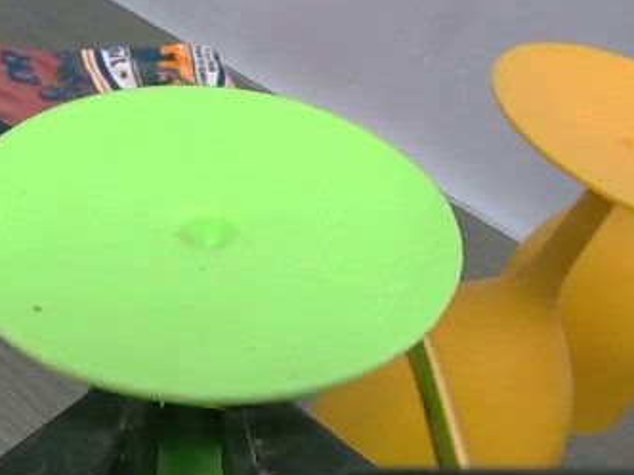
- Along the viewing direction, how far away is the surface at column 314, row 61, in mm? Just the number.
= 643
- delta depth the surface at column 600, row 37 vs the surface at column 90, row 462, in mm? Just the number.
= 442
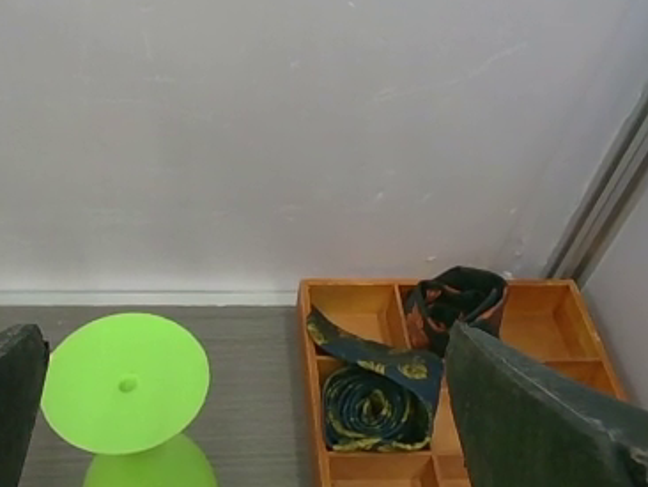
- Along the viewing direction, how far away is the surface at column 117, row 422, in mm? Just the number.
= 288
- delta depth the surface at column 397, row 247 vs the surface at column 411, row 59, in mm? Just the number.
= 152
